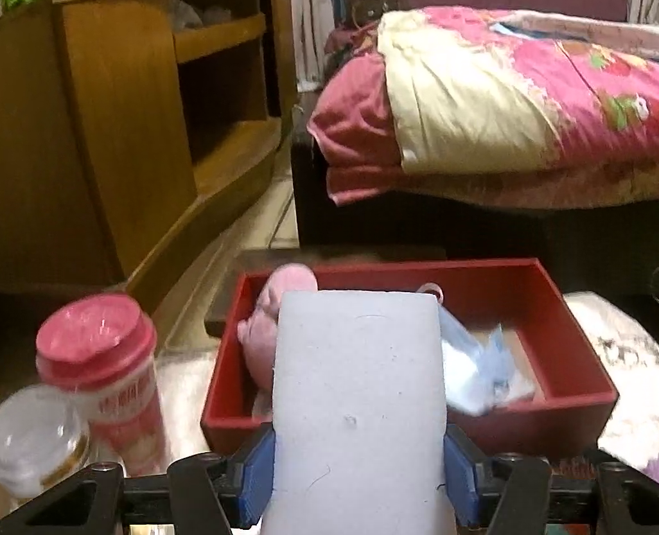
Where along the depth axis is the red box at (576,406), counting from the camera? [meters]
0.279 meters.

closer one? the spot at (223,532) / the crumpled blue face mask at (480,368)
The spot at (223,532).

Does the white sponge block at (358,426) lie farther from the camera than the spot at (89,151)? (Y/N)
N.

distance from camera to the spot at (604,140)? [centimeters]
48.5 centimeters.

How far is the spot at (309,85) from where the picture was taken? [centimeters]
259.9 centimeters.

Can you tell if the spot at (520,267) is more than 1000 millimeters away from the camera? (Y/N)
N.

